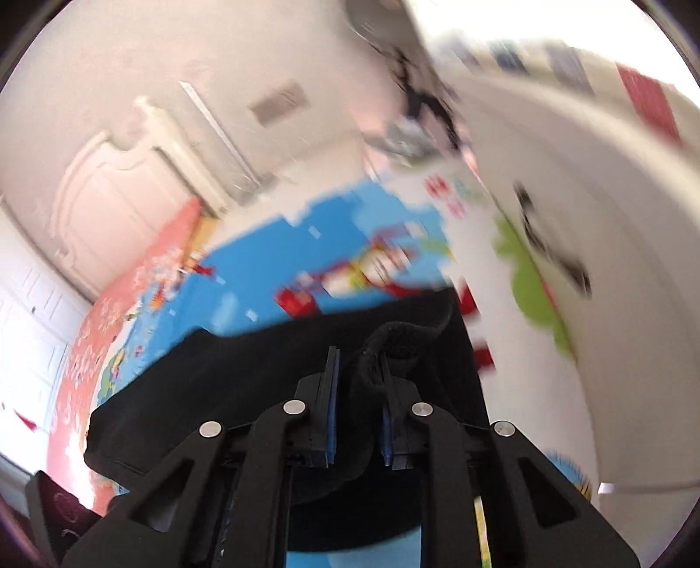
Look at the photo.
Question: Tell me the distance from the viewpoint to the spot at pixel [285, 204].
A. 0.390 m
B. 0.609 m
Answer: B. 0.609 m

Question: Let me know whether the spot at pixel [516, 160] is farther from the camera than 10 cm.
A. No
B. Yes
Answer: B. Yes

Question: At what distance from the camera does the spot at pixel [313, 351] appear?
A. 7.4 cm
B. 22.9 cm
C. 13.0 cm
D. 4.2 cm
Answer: B. 22.9 cm

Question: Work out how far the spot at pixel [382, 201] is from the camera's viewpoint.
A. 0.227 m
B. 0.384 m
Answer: B. 0.384 m

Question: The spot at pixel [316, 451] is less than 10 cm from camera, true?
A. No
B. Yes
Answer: B. Yes

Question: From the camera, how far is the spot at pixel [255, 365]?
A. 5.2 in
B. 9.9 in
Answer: B. 9.9 in

